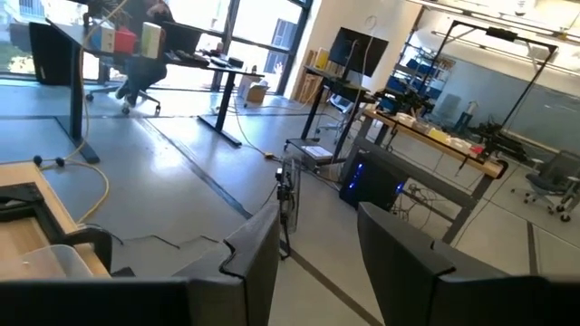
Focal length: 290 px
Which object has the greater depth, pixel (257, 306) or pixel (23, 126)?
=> Pixel (23, 126)
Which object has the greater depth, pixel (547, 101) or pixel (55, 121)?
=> Pixel (547, 101)
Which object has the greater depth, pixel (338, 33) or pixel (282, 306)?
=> Pixel (338, 33)
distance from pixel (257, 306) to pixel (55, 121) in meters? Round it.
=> 3.1 meters
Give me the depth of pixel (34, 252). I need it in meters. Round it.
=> 0.4 meters
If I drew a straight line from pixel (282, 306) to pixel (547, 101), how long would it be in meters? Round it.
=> 4.6 meters
